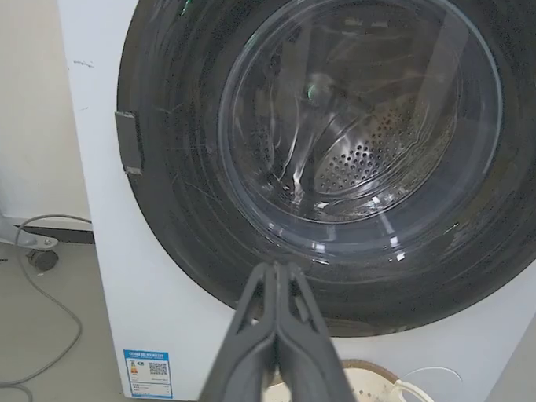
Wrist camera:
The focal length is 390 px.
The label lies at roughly 61.1 cm from the camera.
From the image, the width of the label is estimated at 7.1 cm.
